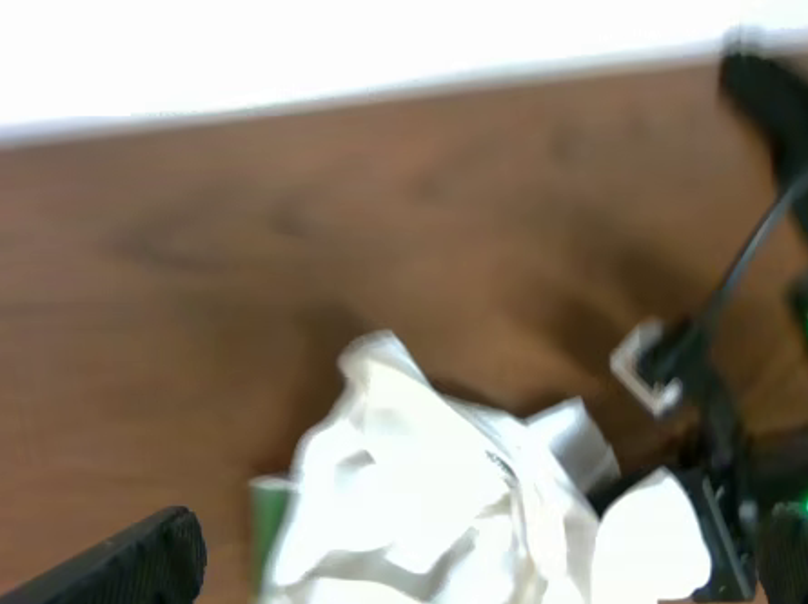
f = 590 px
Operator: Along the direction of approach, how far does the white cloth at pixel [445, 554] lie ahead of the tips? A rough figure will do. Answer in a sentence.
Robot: I'd say 157 millimeters.
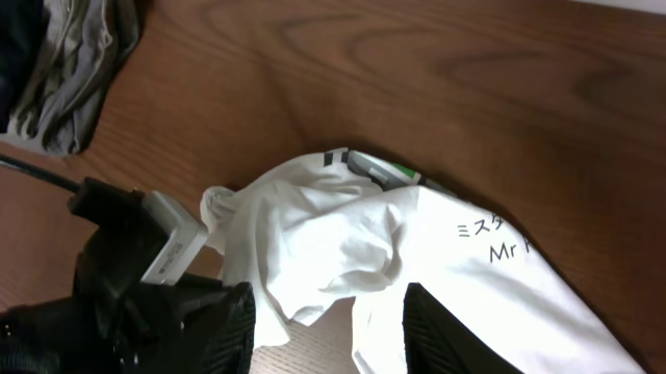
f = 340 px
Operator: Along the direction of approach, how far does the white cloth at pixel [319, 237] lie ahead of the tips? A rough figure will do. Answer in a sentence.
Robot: I'd say 153 millimeters.
